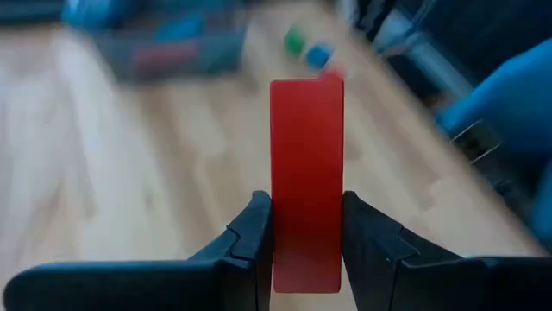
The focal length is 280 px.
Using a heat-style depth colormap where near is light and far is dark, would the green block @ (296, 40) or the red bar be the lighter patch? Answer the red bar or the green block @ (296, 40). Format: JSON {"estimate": "the red bar"}
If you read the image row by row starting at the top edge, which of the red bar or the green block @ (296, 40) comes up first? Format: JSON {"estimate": "the green block"}
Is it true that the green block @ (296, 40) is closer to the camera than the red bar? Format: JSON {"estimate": "no"}
